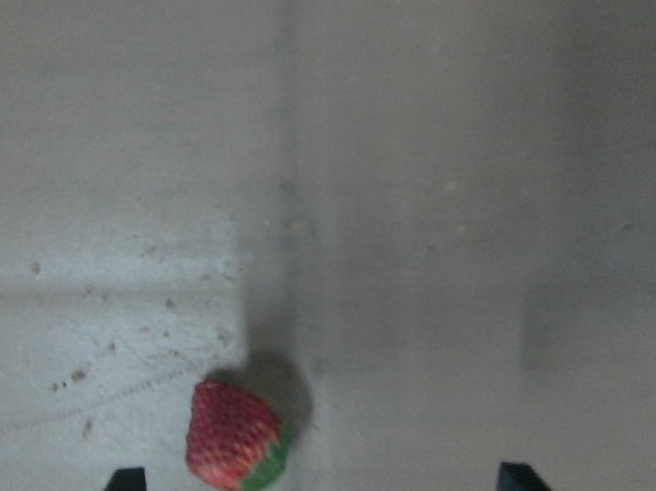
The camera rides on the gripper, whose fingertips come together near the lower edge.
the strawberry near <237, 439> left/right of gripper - Left.
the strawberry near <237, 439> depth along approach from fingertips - 1.4 cm.
